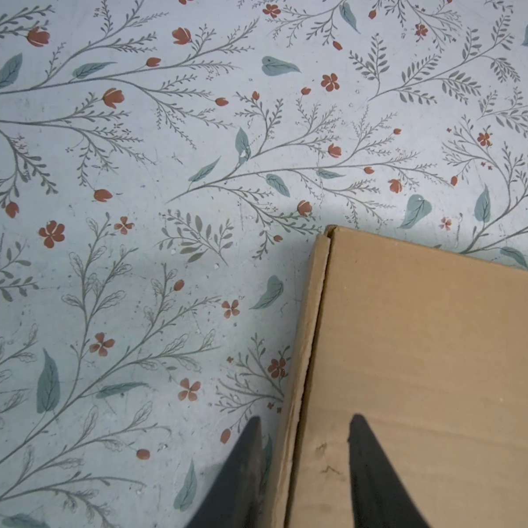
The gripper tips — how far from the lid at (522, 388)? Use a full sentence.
The separation between the fingertips and the lid at (522, 388) measures 143 mm.
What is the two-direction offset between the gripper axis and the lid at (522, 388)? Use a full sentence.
The in-plane displacement from the gripper axis to the lid at (522, 388) amounts to 123 mm to the right and 45 mm down.
